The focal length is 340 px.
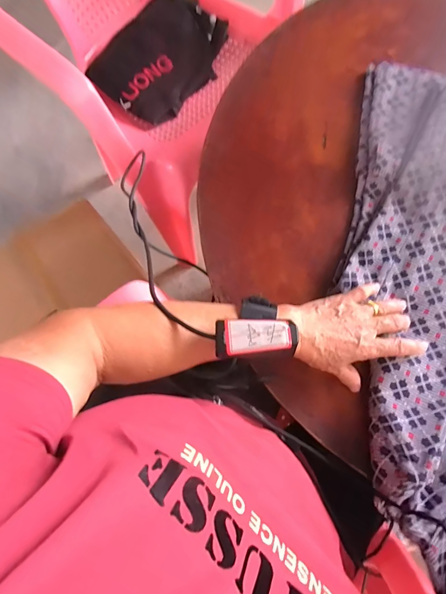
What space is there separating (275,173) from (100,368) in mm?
341

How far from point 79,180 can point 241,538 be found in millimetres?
1115

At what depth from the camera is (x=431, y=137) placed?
0.446 m

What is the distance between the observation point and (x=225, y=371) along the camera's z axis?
15.71 inches

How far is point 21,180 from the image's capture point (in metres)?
1.048

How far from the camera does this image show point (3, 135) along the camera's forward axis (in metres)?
1.066

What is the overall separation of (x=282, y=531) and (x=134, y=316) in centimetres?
19.9

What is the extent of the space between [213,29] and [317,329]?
68.1 cm

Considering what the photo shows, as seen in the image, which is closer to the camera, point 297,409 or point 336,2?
point 297,409

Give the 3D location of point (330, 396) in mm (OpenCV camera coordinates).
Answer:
(127, 118, 400)

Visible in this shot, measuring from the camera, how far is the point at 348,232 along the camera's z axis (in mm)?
444

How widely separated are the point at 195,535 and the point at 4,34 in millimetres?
656

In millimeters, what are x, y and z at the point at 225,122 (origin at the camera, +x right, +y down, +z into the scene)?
(3, -247, 487)

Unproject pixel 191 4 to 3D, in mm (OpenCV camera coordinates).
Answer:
(-62, -584, 691)

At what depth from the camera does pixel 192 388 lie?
14.24 inches

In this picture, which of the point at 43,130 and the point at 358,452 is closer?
the point at 358,452

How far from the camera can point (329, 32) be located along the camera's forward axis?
19.90 inches

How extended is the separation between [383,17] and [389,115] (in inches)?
7.00

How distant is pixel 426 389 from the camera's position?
0.379 metres

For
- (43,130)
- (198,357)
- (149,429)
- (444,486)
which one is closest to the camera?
(149,429)

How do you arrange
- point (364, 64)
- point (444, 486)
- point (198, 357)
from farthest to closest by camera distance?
1. point (364, 64)
2. point (444, 486)
3. point (198, 357)

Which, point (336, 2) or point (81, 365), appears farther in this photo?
point (336, 2)

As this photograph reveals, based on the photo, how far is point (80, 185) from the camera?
1081 mm
